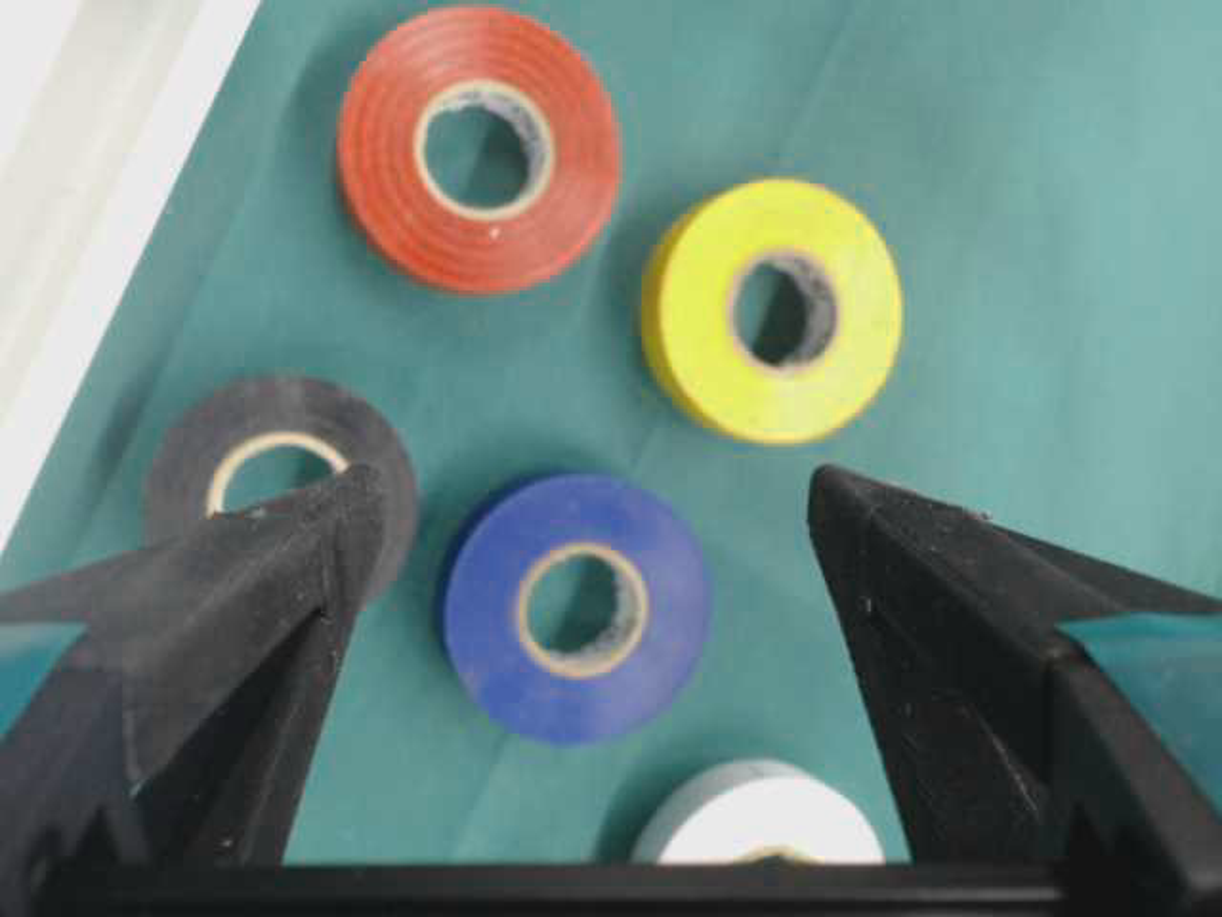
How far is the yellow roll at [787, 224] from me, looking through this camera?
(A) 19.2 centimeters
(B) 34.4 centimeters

(B)

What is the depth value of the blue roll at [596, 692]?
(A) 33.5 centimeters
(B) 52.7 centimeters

(A)

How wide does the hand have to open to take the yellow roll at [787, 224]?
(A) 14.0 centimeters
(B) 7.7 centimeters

(B)

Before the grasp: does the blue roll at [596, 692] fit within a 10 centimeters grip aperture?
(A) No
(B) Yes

(B)

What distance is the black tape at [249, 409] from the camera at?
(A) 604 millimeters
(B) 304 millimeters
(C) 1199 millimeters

(B)

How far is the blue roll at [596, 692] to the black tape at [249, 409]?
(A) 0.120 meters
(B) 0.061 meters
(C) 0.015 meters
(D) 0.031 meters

(A)

